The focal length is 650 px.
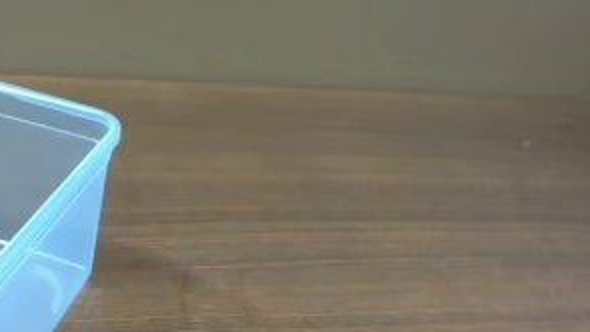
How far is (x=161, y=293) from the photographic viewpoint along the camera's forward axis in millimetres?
365

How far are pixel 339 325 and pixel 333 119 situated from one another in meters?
0.275

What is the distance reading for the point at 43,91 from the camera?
558mm

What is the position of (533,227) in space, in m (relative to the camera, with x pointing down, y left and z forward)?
(0.045, -0.173, 0.512)

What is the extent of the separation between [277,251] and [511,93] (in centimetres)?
44.0

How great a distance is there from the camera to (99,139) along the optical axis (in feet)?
1.051

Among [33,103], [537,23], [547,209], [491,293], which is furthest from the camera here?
[537,23]

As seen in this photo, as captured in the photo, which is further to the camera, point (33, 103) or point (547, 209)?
point (547, 209)

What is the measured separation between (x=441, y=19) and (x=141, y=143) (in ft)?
1.146

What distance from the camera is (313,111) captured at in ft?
2.037

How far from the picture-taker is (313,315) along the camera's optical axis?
376mm

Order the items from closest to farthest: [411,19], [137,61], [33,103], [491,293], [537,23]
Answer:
[33,103] < [491,293] < [137,61] < [411,19] < [537,23]

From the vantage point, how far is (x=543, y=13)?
2.364ft

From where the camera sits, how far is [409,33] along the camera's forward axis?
2.246ft

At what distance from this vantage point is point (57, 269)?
282mm

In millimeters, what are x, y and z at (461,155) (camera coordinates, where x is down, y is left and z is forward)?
(-10, -142, 596)

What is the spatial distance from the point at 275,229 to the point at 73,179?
0.652 feet

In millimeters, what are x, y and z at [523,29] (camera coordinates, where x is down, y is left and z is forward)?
(-145, -236, 724)

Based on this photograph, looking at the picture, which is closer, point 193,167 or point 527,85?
point 193,167

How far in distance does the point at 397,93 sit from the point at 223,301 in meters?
0.392

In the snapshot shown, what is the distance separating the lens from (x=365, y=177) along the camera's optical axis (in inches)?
20.88

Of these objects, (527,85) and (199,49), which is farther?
(527,85)

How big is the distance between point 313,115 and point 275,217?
18.1 centimetres
